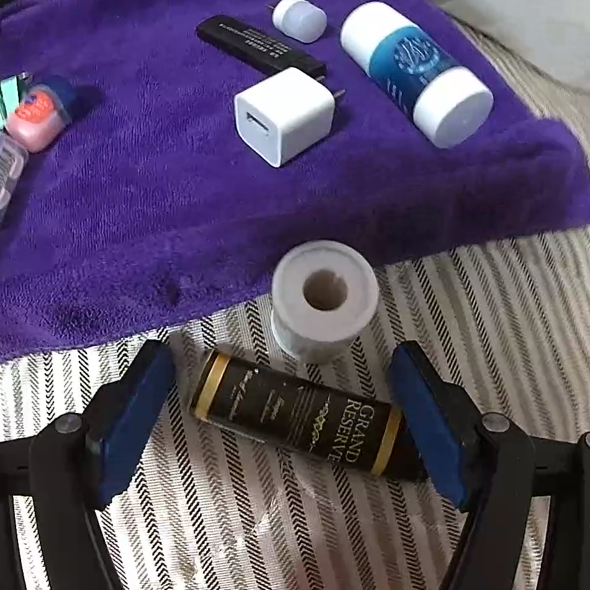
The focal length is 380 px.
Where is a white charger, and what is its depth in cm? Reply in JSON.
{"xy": [287, 115], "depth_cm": 13.1}
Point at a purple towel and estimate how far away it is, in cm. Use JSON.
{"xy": [163, 190], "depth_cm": 14.5}
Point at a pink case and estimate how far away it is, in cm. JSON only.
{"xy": [38, 115], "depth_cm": 14.4}
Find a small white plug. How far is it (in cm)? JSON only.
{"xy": [299, 16], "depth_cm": 17.8}
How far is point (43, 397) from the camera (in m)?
0.110
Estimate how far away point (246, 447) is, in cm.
10.7
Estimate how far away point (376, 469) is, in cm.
9.6
